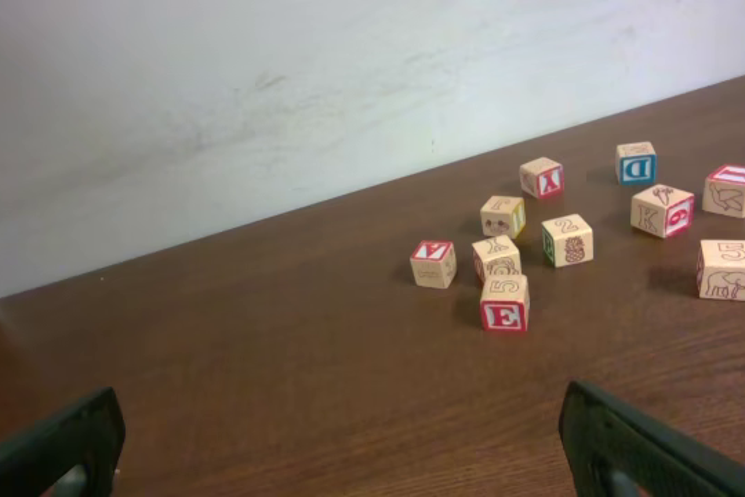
Moving from the pale end block at pixel (433, 257) to the plain-faced block at pixel (731, 267), does the horizontal pixel coordinate increase? -> yes
Would the centre of the photo get closer to the plain-faced block at pixel (731, 267) if the plain-faced block at pixel (731, 267) were nudged slightly leftward? -> yes
